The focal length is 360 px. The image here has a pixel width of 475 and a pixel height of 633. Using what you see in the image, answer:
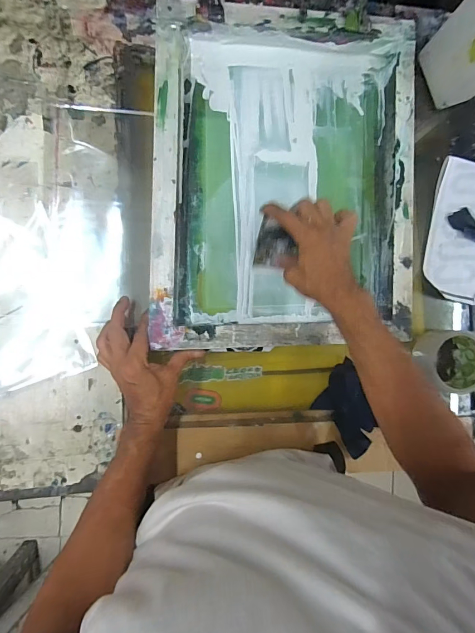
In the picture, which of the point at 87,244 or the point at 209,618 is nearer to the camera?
the point at 209,618

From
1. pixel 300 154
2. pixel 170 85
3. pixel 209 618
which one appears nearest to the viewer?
pixel 209 618

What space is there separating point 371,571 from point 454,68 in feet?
2.027

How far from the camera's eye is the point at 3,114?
0.485m

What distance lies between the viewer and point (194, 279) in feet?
1.676

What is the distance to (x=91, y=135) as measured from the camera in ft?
1.627

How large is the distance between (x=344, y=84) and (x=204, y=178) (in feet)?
0.838

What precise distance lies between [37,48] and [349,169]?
0.461 m

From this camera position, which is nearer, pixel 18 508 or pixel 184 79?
pixel 184 79

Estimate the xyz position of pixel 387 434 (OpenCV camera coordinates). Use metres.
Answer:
(0.169, 0.133, 0.404)

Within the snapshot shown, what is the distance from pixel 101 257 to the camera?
0.515 metres

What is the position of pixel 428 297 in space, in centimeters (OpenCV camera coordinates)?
(30.8, -3.0, 57.8)

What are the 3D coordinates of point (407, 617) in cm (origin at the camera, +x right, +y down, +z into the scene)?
(8.4, 14.8, 17.8)

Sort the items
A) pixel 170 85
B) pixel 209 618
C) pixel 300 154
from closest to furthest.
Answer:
pixel 209 618 < pixel 170 85 < pixel 300 154

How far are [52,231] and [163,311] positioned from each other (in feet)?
0.626

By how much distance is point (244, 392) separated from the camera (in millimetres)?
572

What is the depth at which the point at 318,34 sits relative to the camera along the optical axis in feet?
1.637

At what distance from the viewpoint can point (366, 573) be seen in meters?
0.204

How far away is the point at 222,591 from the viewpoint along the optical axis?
211mm

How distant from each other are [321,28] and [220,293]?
0.389 meters

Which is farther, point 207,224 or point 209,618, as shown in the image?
point 207,224

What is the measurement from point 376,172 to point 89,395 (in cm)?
52.3

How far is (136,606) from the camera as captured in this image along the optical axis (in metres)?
0.223
